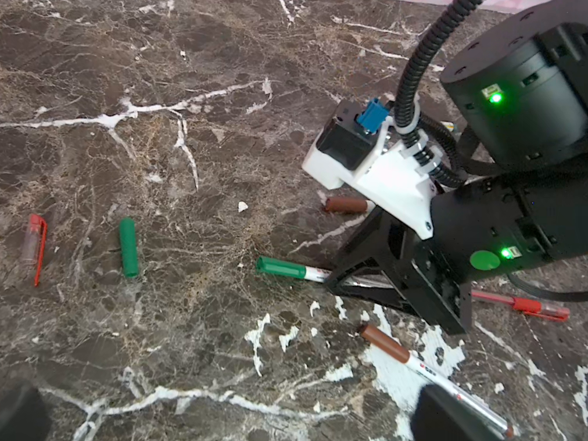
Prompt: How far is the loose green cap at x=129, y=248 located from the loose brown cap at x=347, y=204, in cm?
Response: around 20.6 cm

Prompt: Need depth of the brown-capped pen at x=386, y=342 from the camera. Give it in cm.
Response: around 35.1 cm

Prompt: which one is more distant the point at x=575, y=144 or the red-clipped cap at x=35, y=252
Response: the red-clipped cap at x=35, y=252

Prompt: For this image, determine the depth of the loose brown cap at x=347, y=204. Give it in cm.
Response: around 38.9 cm

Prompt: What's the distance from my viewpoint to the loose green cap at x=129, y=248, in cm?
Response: around 28.6 cm

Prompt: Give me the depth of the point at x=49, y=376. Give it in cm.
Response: around 24.8 cm

